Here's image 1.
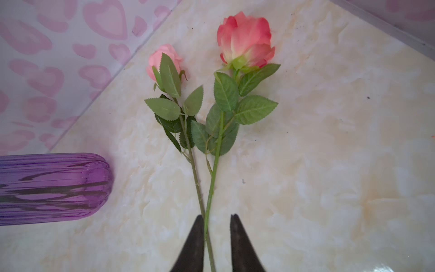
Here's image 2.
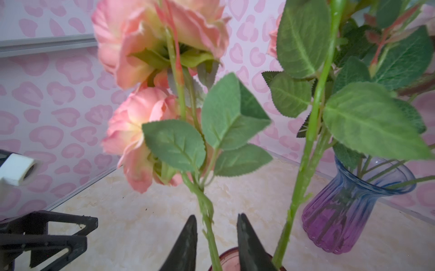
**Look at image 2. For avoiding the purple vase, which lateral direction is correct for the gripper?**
Left

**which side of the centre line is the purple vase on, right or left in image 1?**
Left

